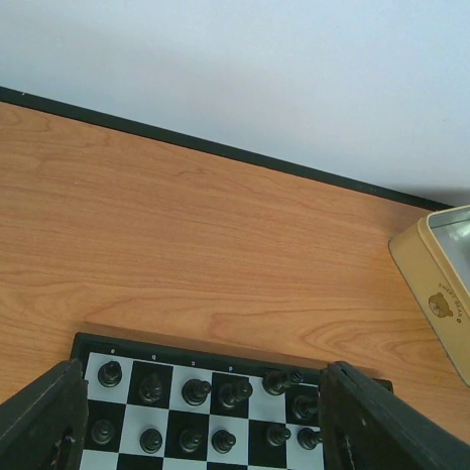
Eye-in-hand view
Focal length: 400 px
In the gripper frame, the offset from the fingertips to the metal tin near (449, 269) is 247 mm right, 117 mm down and 276 mm forward.
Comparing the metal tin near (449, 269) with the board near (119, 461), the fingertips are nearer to the board.
